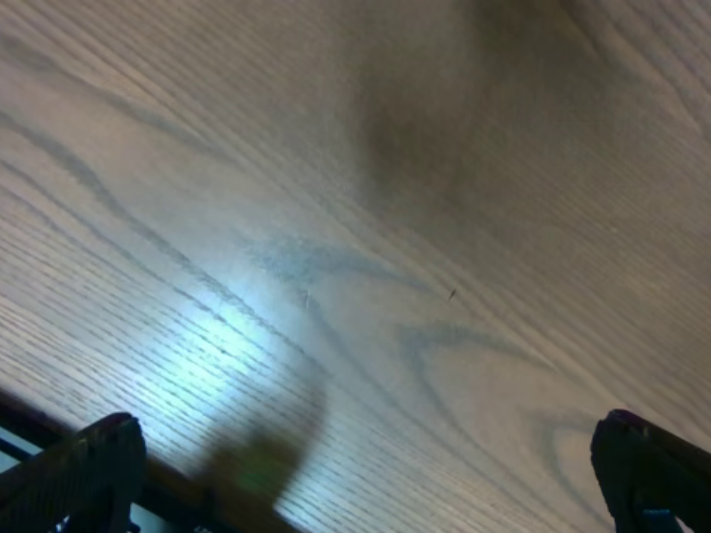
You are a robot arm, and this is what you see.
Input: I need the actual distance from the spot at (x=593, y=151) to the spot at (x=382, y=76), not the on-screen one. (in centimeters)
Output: Estimated: 14.4 cm.
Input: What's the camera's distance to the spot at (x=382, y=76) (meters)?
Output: Close to 0.297 m.
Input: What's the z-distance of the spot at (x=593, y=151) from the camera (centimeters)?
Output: Close to 30.7 cm.
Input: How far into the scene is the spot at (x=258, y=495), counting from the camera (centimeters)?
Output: Roughly 32.7 cm.
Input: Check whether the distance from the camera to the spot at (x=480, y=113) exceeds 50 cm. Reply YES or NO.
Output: NO
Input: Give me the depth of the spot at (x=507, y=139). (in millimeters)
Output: The depth is 304 mm.
